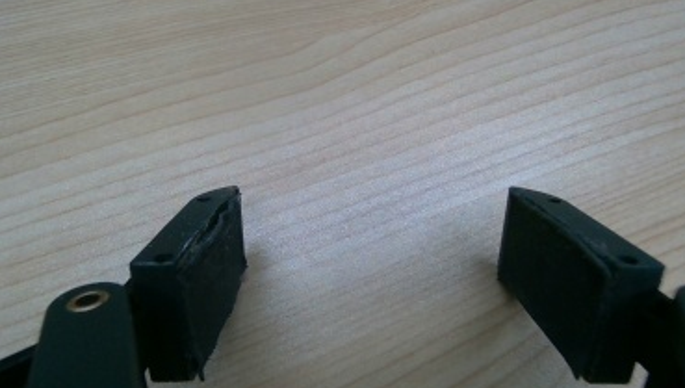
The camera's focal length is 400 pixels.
Give the depth of the point at (73, 181) relative to the camera. Report lengths in metres. Just the number. Answer: 0.117
Give the depth of the point at (305, 322) relative to the camera. Report lengths in metres. Just the number. Answer: 0.099
Give the depth of the point at (643, 52) relative to the camera. Report lengths in metres. Just the number. Answer: 0.147
Give the depth of the point at (333, 149) relative to the camera. Report lengths in metres. Just the number. Answer: 0.124
Give the depth of the point at (676, 49) relative to the camera. Report lengths in metres. Just the number. Answer: 0.148
Give the depth of the point at (424, 84) relative to the camera. Report lengths in metres. Just the number. Answer: 0.137
